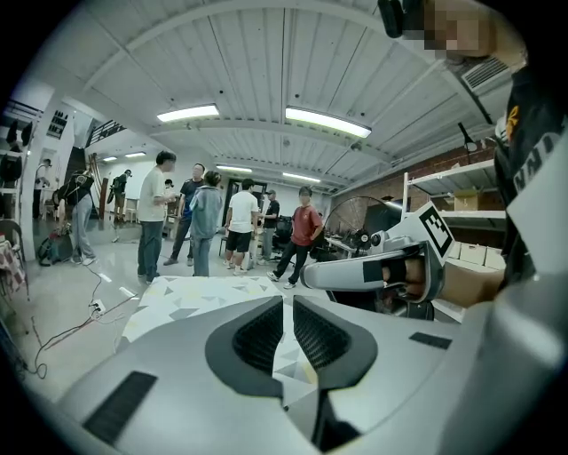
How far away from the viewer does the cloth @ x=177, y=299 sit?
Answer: approx. 44 centimetres
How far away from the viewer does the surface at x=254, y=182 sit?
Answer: approx. 228 centimetres
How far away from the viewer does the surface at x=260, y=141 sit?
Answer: approx. 290 centimetres
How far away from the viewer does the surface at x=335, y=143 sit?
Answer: approx. 224 centimetres
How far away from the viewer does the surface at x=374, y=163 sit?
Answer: approx. 274 centimetres
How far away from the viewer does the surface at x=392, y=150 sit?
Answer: approx. 205 centimetres
